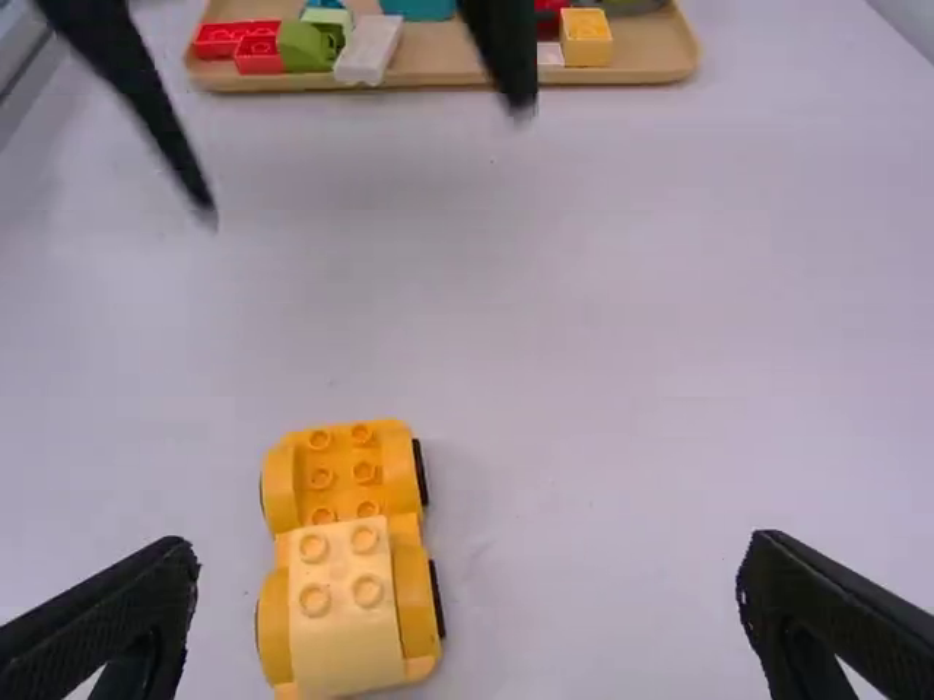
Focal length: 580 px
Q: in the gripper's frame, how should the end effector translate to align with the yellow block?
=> right 8.1 centimeters, up 10.0 centimeters
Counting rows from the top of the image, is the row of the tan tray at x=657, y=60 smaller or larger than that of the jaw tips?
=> smaller
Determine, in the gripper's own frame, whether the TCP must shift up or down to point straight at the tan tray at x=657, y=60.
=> up
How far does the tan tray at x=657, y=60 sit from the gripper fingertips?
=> 44.2 centimeters
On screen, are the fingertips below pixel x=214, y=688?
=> no
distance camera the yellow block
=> 39.9 centimeters
